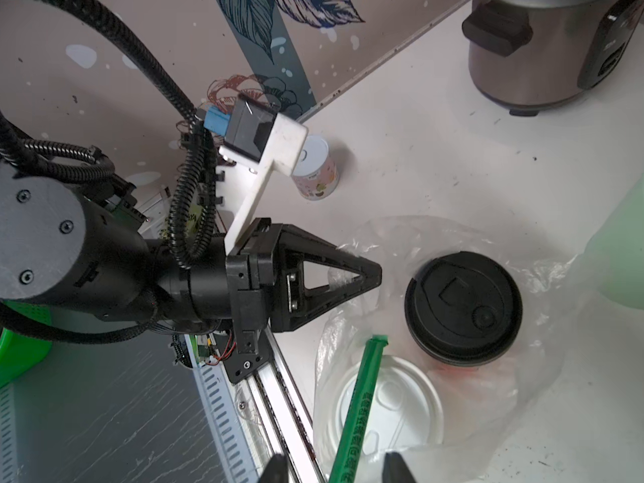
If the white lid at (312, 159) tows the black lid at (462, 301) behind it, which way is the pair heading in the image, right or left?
left
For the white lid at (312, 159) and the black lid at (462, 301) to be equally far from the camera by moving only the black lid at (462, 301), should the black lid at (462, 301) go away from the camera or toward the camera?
away from the camera
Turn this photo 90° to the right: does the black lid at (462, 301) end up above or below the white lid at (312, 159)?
below
